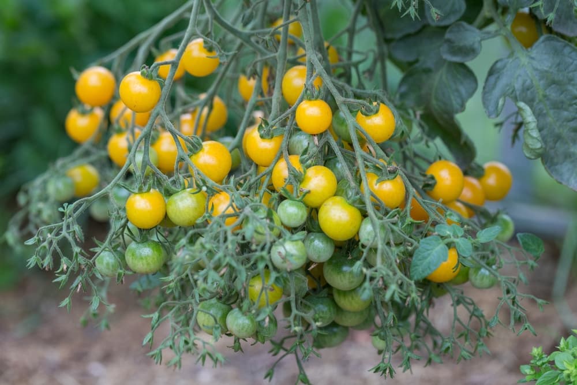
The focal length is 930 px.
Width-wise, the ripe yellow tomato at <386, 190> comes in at 25 millimetres.
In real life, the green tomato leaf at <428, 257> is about 27 millimetres long.
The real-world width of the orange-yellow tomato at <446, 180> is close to 26 millimetres.
